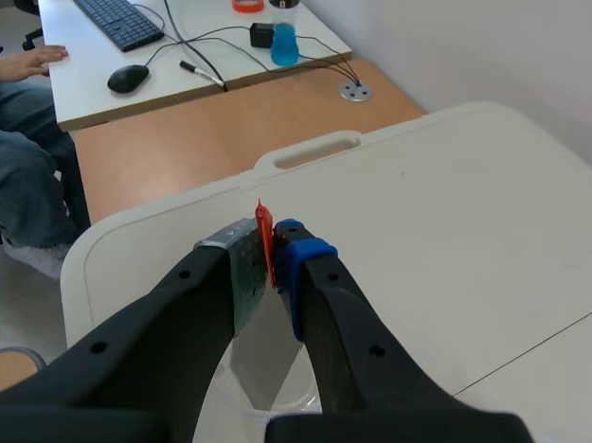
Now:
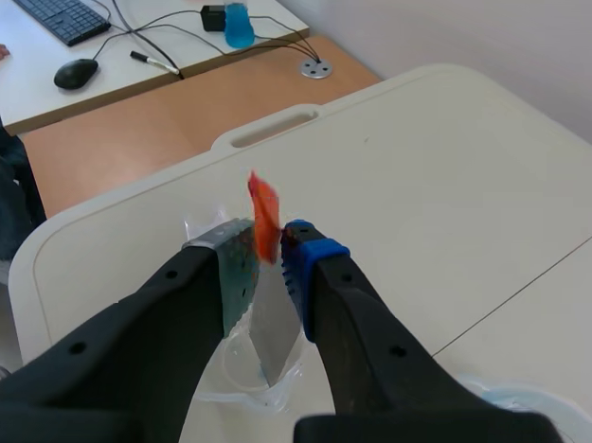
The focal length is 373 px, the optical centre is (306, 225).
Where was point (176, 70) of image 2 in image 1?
[221, 82]
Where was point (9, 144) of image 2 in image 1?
[58, 138]
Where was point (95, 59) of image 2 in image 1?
[146, 65]
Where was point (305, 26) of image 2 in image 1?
[348, 49]
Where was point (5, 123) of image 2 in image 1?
[59, 120]
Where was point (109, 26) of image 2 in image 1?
[162, 35]
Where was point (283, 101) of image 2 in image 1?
[321, 121]
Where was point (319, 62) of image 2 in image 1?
[359, 85]
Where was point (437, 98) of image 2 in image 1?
[477, 137]
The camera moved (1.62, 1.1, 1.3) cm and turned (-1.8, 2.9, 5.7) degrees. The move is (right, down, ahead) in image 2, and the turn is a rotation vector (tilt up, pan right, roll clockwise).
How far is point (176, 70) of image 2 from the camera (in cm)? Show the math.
Match in image 1: (221, 82)
Lens distortion: small
Without the rotation = (221, 82) rotated by (1.8, -2.9, -5.7) degrees = (185, 77)
Parallax in x = 185 − 176 = 9 px, too small to triangulate
Depth ≈ 78.5 cm
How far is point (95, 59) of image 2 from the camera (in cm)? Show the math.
Match in image 1: (146, 65)
Lens distortion: small
Without the rotation = (146, 65) rotated by (1.8, -2.9, -5.7) degrees = (104, 65)
Parallax in x = 104 − 95 = 9 px, too small to triangulate
Depth ≈ 80.7 cm
